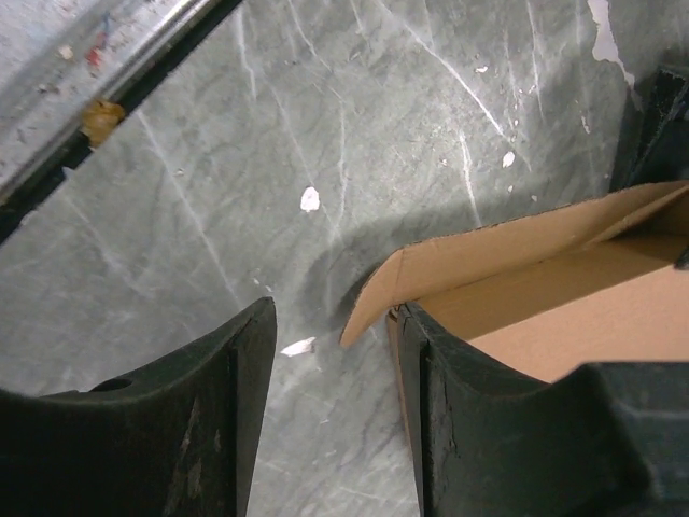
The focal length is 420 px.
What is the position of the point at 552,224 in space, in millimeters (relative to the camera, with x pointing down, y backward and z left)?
(-16, -213, -101)

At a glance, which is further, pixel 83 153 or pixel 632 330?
pixel 632 330

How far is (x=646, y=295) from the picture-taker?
20.2cm

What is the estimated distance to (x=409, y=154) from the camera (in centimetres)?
19.8

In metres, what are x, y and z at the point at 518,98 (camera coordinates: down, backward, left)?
(-0.078, -0.211, -0.083)

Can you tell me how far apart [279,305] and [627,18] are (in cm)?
23.3

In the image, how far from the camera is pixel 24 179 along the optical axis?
15.1cm

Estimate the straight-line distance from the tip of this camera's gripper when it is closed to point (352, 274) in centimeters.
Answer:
5.5

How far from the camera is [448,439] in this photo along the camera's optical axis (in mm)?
71

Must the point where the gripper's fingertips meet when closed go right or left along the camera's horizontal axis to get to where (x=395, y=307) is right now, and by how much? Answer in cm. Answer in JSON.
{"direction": "right", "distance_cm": 2.5}

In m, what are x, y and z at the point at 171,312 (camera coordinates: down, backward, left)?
(0.024, -0.180, 0.077)

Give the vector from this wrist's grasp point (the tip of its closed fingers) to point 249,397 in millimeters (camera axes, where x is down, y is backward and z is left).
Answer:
(21, 38, 24)

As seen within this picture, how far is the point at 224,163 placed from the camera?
0.563ft

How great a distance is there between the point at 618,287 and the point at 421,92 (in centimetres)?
12.8

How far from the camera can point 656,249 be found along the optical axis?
21.8cm

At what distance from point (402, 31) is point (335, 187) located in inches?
2.88

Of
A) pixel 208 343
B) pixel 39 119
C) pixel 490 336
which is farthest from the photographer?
pixel 490 336

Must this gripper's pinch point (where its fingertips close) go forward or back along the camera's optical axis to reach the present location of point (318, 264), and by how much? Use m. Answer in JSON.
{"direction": "forward", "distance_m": 0.048}

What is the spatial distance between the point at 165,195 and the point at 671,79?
252mm

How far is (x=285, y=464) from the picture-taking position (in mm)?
220

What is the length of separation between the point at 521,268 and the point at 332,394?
4.65 inches

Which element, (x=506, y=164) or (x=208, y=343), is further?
(x=506, y=164)

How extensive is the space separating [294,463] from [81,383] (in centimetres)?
11.0

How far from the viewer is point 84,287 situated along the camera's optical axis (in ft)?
0.544

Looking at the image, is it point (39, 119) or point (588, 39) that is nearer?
point (39, 119)

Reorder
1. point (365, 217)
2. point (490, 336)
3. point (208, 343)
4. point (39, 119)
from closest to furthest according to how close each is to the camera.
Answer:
point (208, 343) < point (39, 119) < point (490, 336) < point (365, 217)

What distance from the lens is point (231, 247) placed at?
0.181 metres
